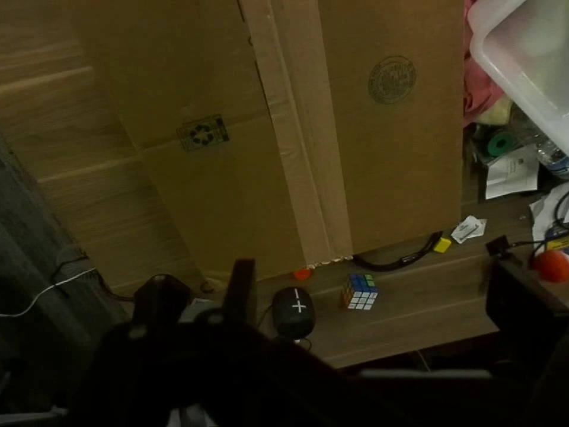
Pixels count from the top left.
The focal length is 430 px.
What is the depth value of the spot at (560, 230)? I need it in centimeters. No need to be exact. 98 centimetres
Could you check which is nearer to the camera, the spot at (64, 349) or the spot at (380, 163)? the spot at (380, 163)
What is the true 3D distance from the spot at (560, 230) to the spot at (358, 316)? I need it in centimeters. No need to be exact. 51 centimetres
